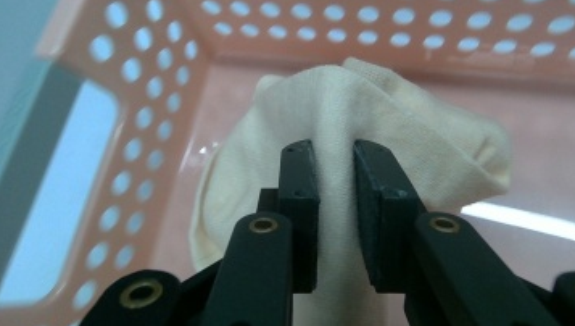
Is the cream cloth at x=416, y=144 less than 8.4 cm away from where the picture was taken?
No
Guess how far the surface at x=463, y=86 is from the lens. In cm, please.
16.6 cm
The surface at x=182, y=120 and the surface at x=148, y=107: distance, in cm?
2.5 cm
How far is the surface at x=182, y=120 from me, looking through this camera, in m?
0.183 m
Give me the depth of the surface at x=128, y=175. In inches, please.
6.1 in
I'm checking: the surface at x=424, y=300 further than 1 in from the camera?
Yes
